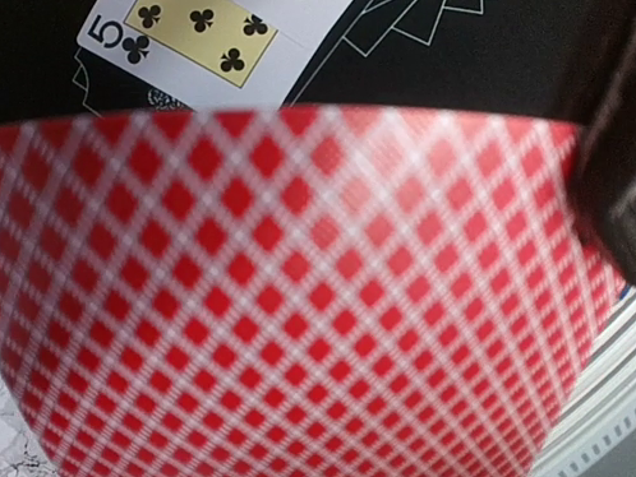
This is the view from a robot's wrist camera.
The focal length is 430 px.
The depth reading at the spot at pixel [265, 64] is 0.154 meters.
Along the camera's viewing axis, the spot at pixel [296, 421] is 0.048 meters out.
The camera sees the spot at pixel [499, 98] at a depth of 0.164 meters.
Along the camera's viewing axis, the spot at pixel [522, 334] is 0.046 meters out.
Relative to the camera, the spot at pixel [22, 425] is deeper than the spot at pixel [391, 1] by 0.053 meters.
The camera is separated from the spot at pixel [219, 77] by 0.154 meters.
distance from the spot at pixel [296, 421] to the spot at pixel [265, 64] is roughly 0.139 meters
